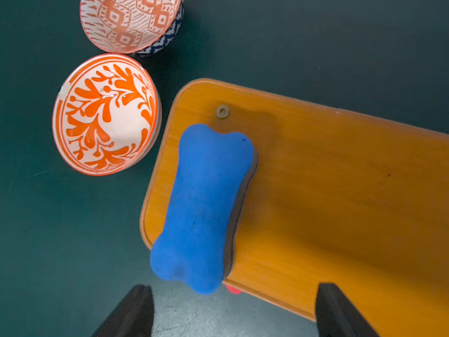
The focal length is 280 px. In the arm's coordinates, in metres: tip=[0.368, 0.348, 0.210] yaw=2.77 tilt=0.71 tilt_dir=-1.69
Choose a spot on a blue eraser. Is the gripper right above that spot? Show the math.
Blue eraser: at (191, 257)
Spot straight below the gripper: (253, 277)
Offset right in the picture ≈ -0.025 m
Offset up in the picture ≈ 0.012 m
Picture right, in the arm's axes = (cos(yaw), sin(yaw)) = (cos(2.77), sin(2.77)) = (-0.932, 0.363)
Picture up, in the arm's axes = (-sin(yaw), cos(yaw)) = (-0.363, -0.932)
Move = offset right × picture right + offset up × picture up = -0.025 × (-0.932, 0.363) + 0.012 × (-0.363, -0.932) = (0.019, -0.020) m
New position = tip + move = (0.368, 0.348) + (0.019, -0.020) = (0.387, 0.328) m
Length of the move = √(0.019² + (-0.020)²) = 0.028 m
Lined up (within 0.02 m)? 0.028 ≥ 0.02, so no
